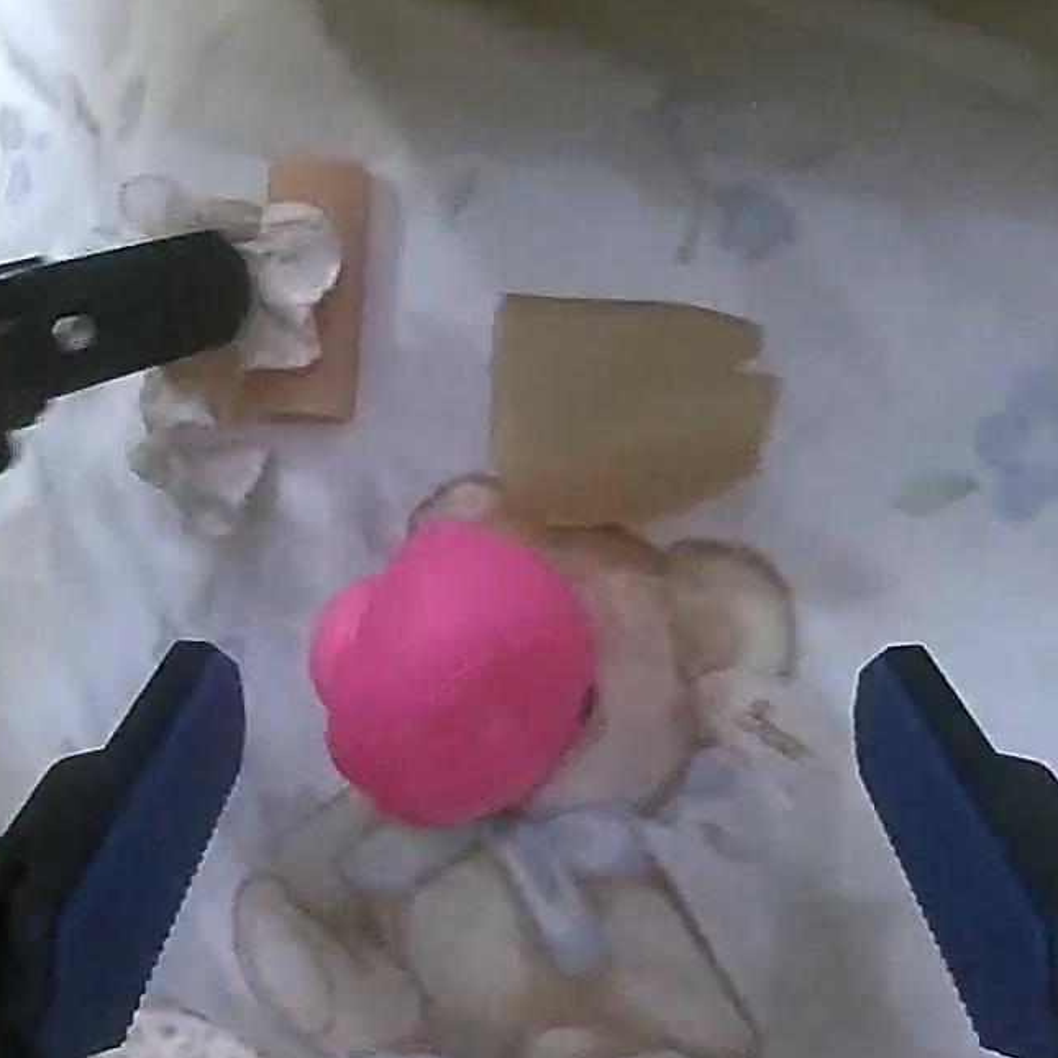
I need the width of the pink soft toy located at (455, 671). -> 4cm
